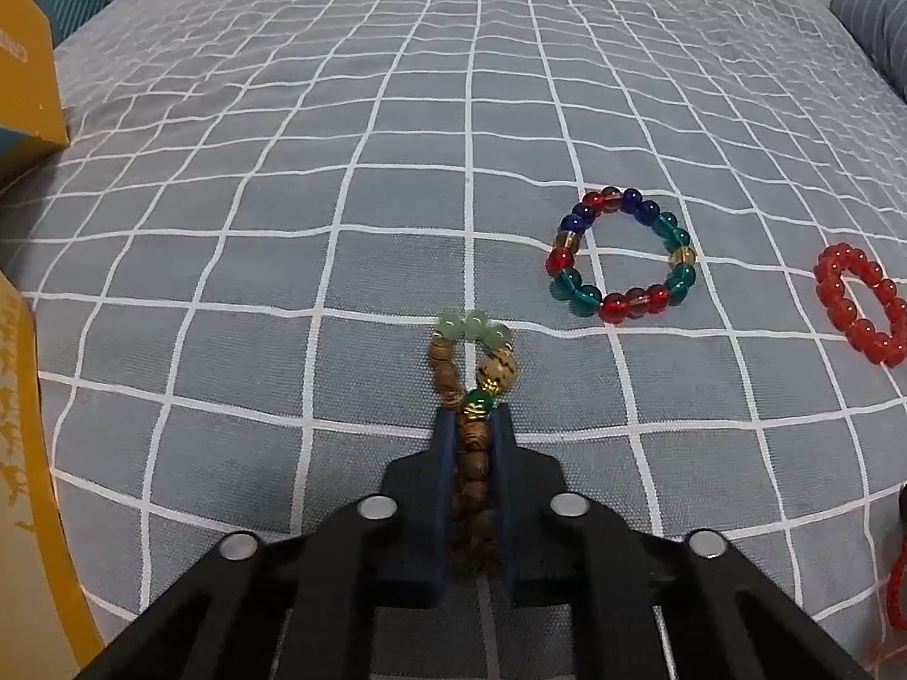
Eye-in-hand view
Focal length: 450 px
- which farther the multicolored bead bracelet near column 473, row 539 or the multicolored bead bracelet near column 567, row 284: multicolored bead bracelet near column 567, row 284
